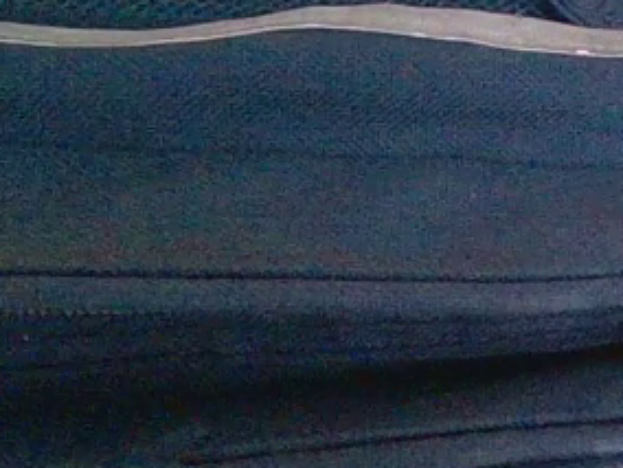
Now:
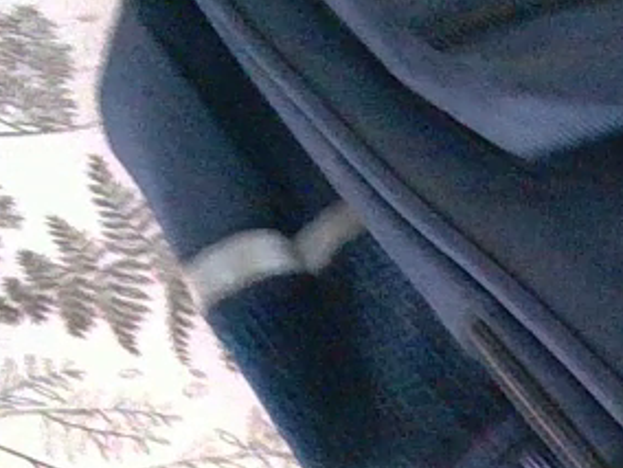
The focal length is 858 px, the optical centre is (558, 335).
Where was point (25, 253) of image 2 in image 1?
out of view
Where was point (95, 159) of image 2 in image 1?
out of view
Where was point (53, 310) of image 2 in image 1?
out of view
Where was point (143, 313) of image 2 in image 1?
out of view
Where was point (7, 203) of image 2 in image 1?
out of view
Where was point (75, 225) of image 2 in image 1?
out of view
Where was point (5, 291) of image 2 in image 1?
out of view
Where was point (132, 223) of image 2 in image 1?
out of view
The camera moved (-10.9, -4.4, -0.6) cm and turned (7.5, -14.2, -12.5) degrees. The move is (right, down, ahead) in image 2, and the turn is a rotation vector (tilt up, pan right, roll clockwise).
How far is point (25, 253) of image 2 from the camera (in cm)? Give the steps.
Same point in image 1: out of view, so can't triangulate
Depth ≈ 22.6 cm
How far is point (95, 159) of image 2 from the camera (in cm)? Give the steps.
Same point in image 1: out of view, so can't triangulate
Depth ≈ 23.9 cm
